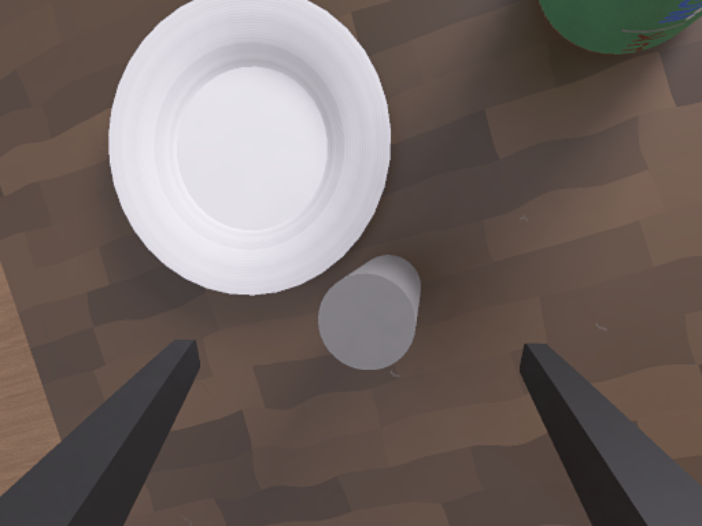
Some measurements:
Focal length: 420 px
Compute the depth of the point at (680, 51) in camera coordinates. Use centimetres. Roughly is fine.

18 centimeters

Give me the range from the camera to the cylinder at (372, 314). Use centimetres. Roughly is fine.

14 centimeters

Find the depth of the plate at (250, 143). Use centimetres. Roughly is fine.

22 centimeters

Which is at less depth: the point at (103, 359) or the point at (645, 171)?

The point at (645, 171)

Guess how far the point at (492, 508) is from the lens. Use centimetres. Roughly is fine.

22 centimeters

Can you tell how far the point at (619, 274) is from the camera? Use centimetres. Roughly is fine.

20 centimeters

